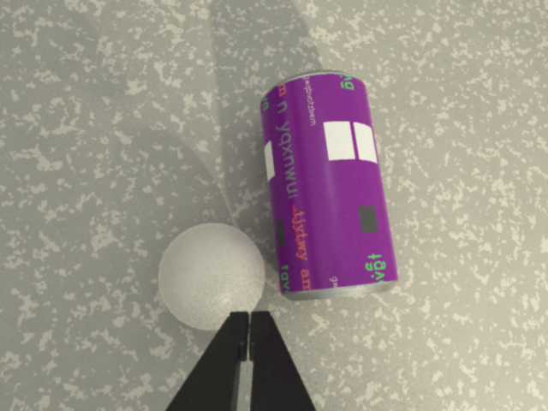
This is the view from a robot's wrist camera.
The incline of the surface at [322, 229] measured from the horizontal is 28 degrees.
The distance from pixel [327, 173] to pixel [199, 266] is 8 centimeters.
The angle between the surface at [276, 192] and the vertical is 15 degrees.
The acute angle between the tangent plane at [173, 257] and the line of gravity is 38 degrees.
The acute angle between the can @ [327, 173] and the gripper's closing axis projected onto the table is 85 degrees.
